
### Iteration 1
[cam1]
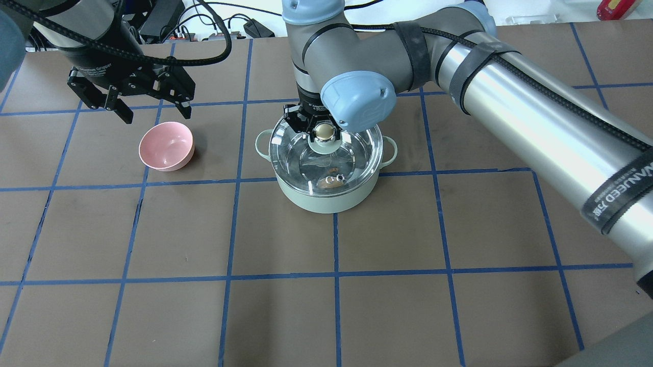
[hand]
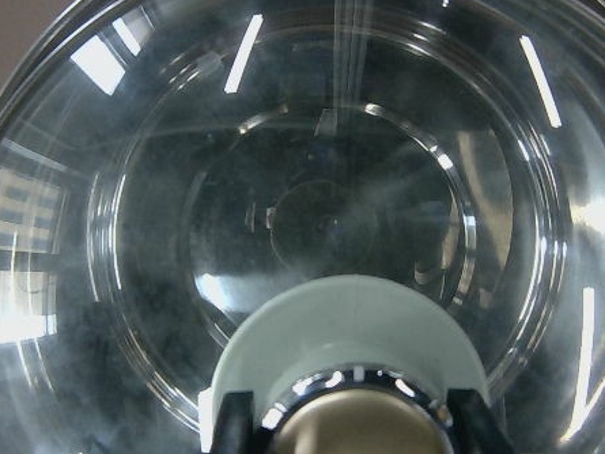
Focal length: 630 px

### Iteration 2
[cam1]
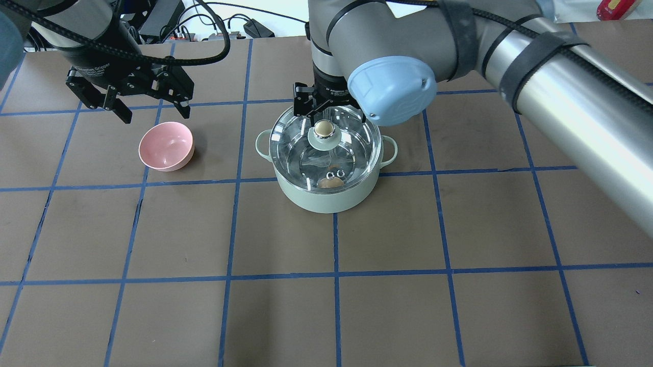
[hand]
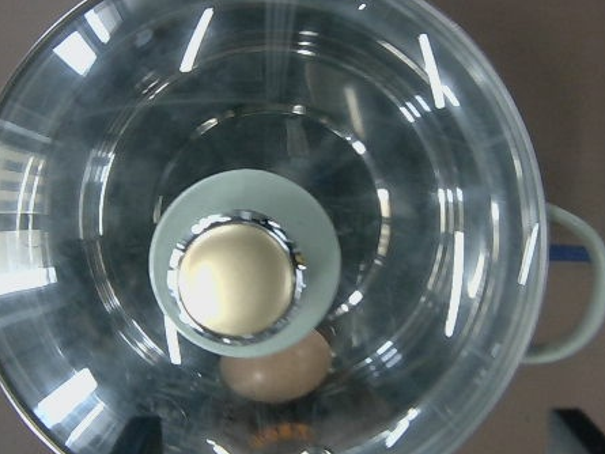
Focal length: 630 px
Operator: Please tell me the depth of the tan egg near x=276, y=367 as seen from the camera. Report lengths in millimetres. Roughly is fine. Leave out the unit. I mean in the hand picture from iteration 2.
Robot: 326
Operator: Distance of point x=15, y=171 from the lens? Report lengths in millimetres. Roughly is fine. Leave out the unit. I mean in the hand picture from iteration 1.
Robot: 190
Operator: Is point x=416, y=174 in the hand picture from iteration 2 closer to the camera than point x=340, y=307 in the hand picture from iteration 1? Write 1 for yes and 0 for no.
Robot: 0
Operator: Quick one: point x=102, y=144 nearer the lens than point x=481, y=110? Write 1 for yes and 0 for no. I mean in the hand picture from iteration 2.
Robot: 0
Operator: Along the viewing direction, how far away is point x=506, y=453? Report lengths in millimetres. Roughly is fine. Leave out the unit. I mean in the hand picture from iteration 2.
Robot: 404
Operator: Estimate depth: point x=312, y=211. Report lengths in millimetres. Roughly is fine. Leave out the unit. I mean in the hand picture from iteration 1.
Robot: 286
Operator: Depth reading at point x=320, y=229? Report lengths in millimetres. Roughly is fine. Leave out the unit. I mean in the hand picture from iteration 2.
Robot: 224
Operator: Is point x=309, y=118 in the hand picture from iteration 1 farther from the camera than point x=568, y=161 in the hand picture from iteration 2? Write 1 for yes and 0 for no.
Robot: 0
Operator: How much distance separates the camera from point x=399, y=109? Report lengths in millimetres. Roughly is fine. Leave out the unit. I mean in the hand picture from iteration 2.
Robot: 310
